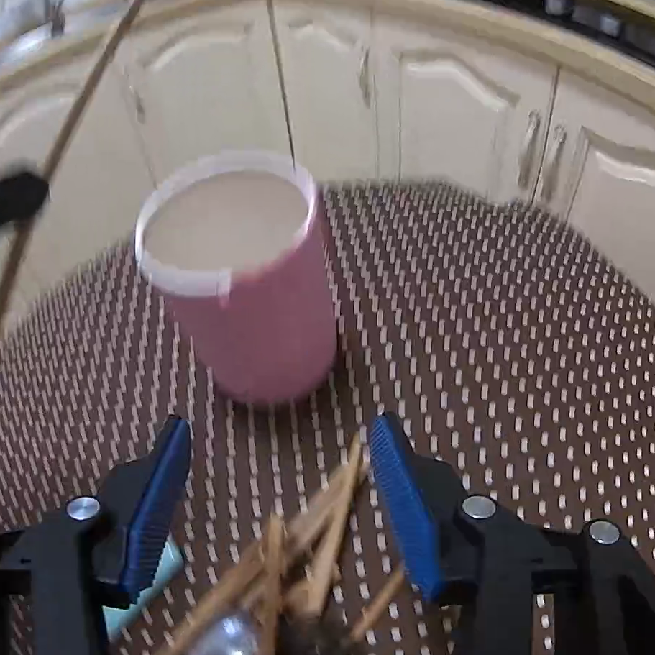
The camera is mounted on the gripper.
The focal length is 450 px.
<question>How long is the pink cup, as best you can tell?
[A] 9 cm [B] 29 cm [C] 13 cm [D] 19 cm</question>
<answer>C</answer>
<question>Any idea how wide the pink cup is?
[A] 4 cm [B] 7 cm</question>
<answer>B</answer>
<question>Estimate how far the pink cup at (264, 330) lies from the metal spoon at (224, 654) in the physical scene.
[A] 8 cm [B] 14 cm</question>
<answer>B</answer>
